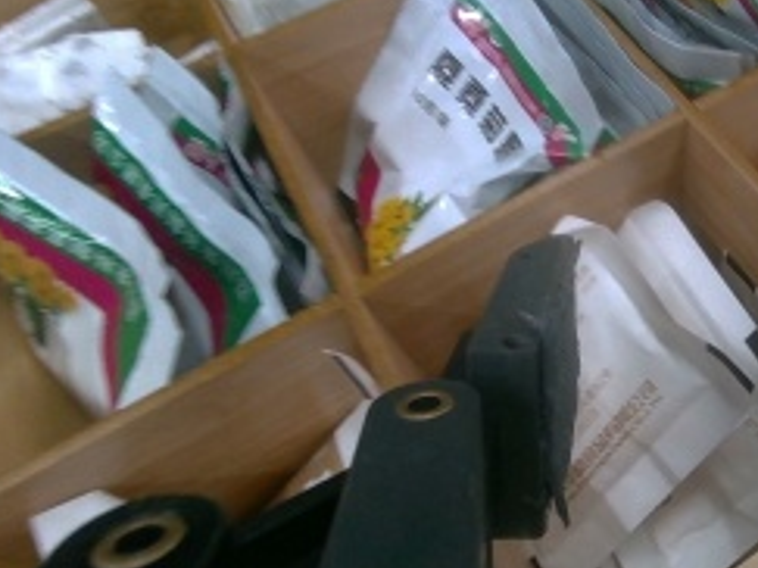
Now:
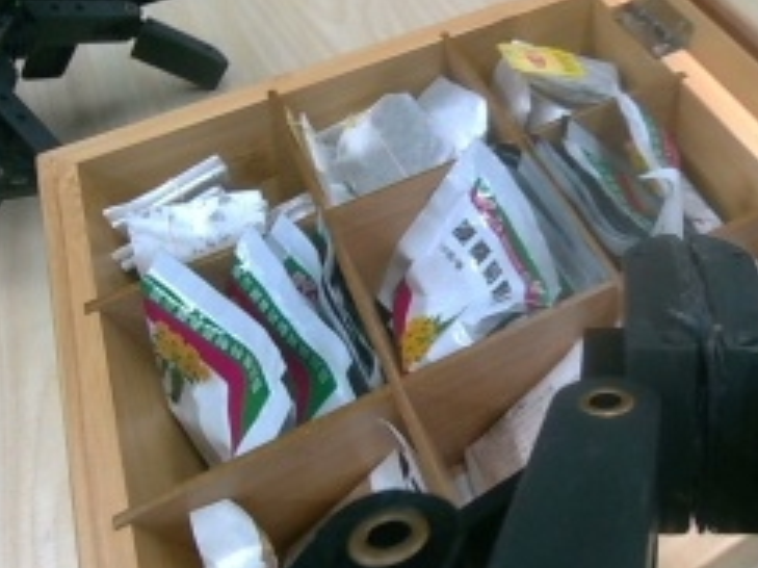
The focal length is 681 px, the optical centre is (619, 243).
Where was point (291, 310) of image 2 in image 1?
[183, 194]
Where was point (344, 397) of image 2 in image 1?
[272, 319]
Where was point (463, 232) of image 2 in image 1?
[445, 70]
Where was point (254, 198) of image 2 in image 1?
[129, 40]
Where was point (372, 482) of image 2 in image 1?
[338, 441]
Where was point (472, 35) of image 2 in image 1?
out of view
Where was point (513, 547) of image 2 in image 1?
on the gripper
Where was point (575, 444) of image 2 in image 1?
on the gripper
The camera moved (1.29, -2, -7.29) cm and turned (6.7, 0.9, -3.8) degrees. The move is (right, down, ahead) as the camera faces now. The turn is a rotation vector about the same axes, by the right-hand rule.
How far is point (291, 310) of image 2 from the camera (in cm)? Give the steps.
Match in image 1: (183, 194)
Lens distortion: small
Without the rotation = (183, 194) rotated by (-6.7, -0.9, 3.8) degrees = (171, 244)
Disparity in x = 171 - 291 = -120 px
Pixels from centre = 171 - 619 = -448 px
Depth = (focal length * move right - pixels from centre * move ahead) / disparity = (681 * 1.29 - (-448) * (-7.29)) / (-120) = (878.49 - 3265.92) / (-120) = -2387.43 / (-120) = 19.9 cm
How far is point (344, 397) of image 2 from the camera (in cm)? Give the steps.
Match in image 1: (272, 319)
Lens distortion: small
Without the rotation = (272, 319) rotated by (-6.7, -0.9, 3.8) degrees = (245, 378)
Disparity in x = 245 - 344 = -99 px
Pixels from centre = 245 - 619 = -374 px
Depth = (focal length * move right - pixels from centre * move ahead) / disparity = (681 * 1.29 - (-374) * (-7.29)) / (-99) = (878.49 - 2726.46) / (-99) = -1847.97 / (-99) = 18.7 cm
